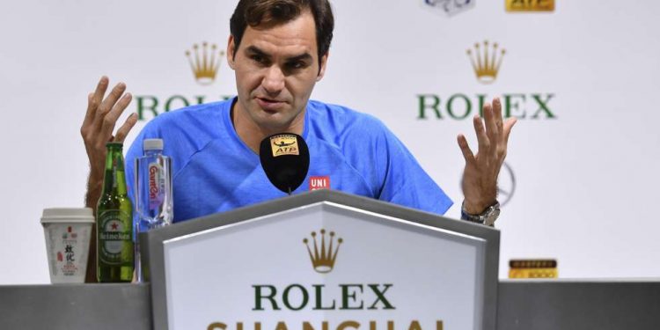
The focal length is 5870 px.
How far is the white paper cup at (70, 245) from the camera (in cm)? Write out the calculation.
Edge pixels: (67, 207), (67, 283)
Physical size across the line of sight ≈ 13.2 cm
Size in the image = 283 − 207 = 76 px
Distance = focal length × physical size ÷ size in the image = 5870 × 13.2 ÷ 76 = 1019.5 cm
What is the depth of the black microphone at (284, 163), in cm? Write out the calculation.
Edge pixels: (287, 132), (287, 194)
Physical size across the line of sight ≈ 11.0 cm
Size in the image = 194 − 132 = 62 px
Distance = focal length × physical size ÷ size in the image = 5870 × 11.0 ÷ 62 = 1041.5 cm
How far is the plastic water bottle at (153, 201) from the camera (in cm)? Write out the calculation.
Edge pixels: (142, 142), (142, 281)
Physical size across the line of sight ≈ 24.1 cm
Size in the image = 281 − 142 = 139 px
Distance = focal length × physical size ÷ size in the image = 5870 × 24.1 ÷ 139 = 1017.7 cm
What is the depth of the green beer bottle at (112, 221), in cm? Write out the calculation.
Edge pixels: (113, 142), (116, 282)
Physical size across the line of sight ≈ 24.2 cm
Size in the image = √((116 − 113)² + (282 − 142)²) = 140 px
Distance = focal length × physical size ÷ size in the image = 5870 × 24.2 ÷ 140 = 1014.7 cm
